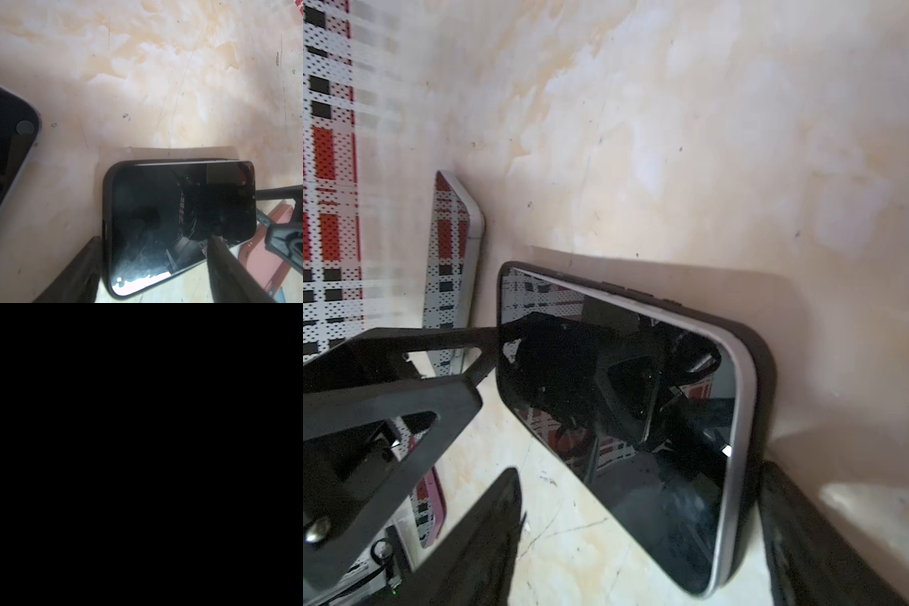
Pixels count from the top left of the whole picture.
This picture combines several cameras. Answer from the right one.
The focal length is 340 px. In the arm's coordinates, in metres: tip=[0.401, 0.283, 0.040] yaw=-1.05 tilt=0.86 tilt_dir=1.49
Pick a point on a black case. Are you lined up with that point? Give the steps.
Black case: at (764, 399)
Where the gripper would land if it went straight down: (660, 470)
Gap right in the picture ≈ 0.028 m
Gap up in the picture ≈ 0.025 m
Picture right, in the arm's axes = (cos(yaw), sin(yaw)) = (cos(-1.05), sin(-1.05)) = (0.498, -0.867)
Picture up, in the arm's axes = (-sin(yaw), cos(yaw)) = (0.867, 0.498)
Move = gap right × picture right + gap up × picture up = 0.028 × (0.498, -0.867) + 0.025 × (0.867, 0.498) = (0.036, -0.012) m
New position = tip + move = (0.401, 0.283) + (0.036, -0.012) = (0.437, 0.271) m
Distance to move = √(0.036² + (-0.012)²) = 0.038 m
Lined up (within 0.02 m)? 0.038 ≥ 0.02, so no
